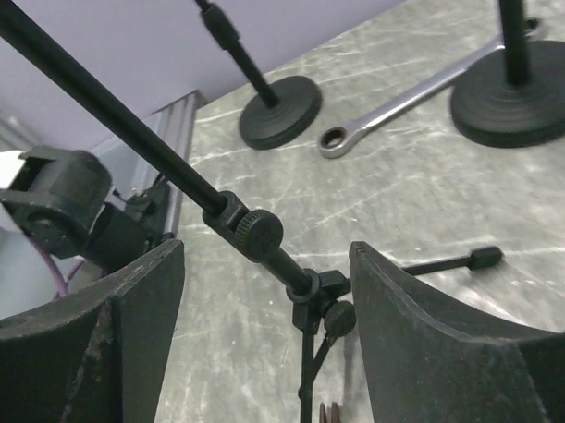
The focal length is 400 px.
The real width of the small knurled knob at (x=258, y=229) is roughly 2.1 centimeters.
When the small knurled knob at (x=258, y=229) and the wrench are compared by camera distance, the farther is the wrench.
The estimated distance from the small knurled knob at (x=258, y=229) to the wrench at (x=337, y=140) is 25.8 centimeters.
